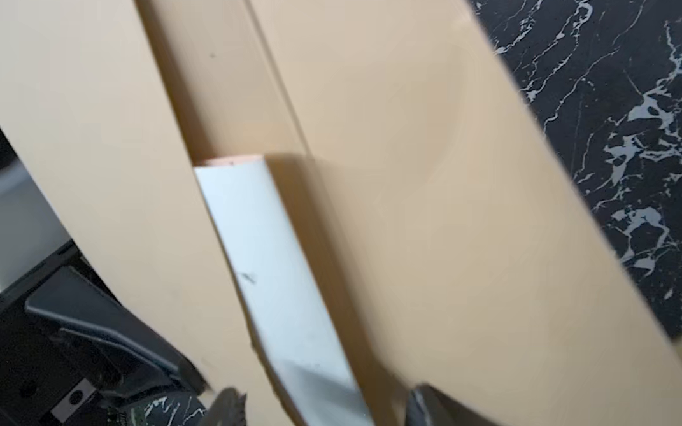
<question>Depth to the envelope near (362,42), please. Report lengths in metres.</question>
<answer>0.061 metres</answer>
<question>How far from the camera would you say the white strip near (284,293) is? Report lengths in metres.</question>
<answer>0.096 metres</answer>
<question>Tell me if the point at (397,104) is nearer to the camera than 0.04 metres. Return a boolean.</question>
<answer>false</answer>
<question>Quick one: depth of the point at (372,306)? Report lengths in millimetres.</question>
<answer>89 millimetres</answer>
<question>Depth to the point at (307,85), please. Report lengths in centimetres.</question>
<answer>6.9 centimetres</answer>
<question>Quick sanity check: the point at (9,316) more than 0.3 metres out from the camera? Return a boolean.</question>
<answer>false</answer>
